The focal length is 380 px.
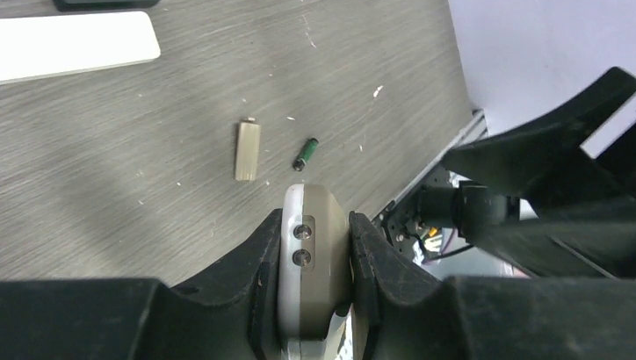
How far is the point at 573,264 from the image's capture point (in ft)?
0.615

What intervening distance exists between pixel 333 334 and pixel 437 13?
671 mm

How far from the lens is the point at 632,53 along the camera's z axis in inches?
22.92

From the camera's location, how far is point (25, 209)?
0.253 meters

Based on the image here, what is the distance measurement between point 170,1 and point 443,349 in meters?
0.355

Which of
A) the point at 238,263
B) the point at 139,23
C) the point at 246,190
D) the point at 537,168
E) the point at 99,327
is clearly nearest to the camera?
the point at 99,327

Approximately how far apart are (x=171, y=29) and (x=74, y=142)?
0.123m

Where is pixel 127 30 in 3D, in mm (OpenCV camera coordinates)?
(-139, -110, 275)

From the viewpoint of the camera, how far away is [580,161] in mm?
240

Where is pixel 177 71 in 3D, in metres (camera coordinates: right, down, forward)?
(-0.121, -0.094, 0.325)

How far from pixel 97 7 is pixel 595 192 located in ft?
1.167

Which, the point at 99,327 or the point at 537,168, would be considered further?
the point at 537,168

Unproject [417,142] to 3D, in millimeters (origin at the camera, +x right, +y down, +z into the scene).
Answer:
(160, -60, 605)

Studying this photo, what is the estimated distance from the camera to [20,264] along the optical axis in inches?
9.90

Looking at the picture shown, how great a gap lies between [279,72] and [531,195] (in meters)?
0.268

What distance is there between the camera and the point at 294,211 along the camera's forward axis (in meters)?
0.115

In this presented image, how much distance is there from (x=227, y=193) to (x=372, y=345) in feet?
1.011

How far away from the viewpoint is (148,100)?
0.308 metres

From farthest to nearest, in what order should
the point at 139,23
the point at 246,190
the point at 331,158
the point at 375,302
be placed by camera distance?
1. the point at 331,158
2. the point at 246,190
3. the point at 139,23
4. the point at 375,302

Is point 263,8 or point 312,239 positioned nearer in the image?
point 312,239

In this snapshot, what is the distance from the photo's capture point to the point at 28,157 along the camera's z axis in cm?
25.3

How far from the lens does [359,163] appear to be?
0.499 m

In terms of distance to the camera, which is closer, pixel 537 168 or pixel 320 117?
pixel 537 168
